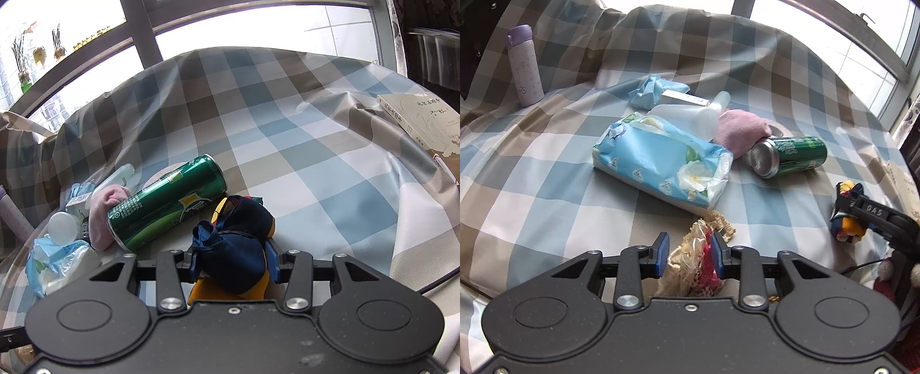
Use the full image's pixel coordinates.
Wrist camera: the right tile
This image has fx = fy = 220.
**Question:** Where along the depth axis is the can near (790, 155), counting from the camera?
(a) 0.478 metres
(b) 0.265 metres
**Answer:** (b) 0.265 metres

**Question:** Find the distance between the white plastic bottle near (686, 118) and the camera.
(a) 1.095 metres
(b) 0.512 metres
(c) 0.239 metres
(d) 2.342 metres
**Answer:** (c) 0.239 metres

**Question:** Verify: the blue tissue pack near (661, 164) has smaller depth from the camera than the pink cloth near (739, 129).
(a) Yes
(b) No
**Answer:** (a) Yes

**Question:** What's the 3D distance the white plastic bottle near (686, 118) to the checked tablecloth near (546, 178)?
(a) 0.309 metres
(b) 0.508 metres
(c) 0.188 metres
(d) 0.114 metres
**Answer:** (c) 0.188 metres

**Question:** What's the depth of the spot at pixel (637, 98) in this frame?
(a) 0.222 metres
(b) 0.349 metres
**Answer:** (b) 0.349 metres

